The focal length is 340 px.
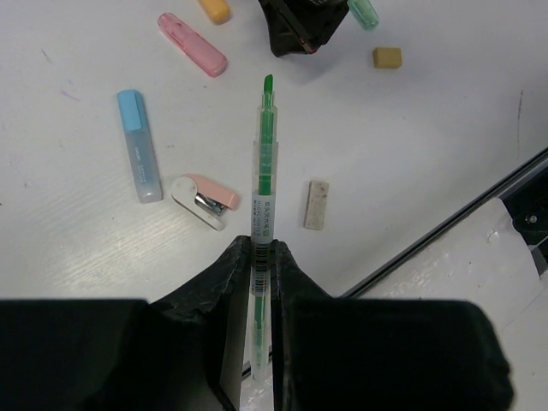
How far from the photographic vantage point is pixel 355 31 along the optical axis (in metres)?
0.416

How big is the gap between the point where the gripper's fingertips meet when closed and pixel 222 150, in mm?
238

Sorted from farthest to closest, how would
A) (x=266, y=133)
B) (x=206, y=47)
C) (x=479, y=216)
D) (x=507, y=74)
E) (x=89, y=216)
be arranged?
(x=507, y=74) → (x=479, y=216) → (x=206, y=47) → (x=89, y=216) → (x=266, y=133)

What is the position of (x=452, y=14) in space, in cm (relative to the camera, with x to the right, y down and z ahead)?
(24.1, -26.3, 44.9)

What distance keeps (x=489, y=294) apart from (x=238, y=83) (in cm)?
40.0

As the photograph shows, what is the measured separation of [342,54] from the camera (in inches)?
16.11

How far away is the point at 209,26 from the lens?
1.237ft

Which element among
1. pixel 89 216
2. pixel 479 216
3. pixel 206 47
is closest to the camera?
pixel 89 216

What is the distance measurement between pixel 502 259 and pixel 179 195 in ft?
1.324

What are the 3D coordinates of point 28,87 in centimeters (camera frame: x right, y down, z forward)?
(-24.5, -12.1, 33.2)

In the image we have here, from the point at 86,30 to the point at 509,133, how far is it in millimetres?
533

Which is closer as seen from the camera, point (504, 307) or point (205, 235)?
point (205, 235)

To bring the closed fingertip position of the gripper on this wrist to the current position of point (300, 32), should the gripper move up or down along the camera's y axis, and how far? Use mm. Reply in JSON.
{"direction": "up", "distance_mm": 173}

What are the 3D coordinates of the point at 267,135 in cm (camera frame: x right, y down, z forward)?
(-0.2, -2.8, 13.0)

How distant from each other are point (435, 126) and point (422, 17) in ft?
0.483

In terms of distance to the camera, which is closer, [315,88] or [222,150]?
[222,150]

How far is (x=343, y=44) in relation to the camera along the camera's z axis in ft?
1.347

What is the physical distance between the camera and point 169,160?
1.164ft

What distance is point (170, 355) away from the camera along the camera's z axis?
0.051m

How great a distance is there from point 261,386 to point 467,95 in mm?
442

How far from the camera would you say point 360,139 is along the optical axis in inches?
15.90

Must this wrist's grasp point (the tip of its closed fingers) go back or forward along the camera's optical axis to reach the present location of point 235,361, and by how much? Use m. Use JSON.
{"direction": "back", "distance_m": 0.043}

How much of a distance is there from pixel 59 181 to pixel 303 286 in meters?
0.330

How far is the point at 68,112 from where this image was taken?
0.338 m

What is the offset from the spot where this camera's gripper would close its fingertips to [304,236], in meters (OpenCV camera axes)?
(0.040, 0.015, 0.229)

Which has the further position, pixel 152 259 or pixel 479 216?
pixel 479 216

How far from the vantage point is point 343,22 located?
0.414 metres
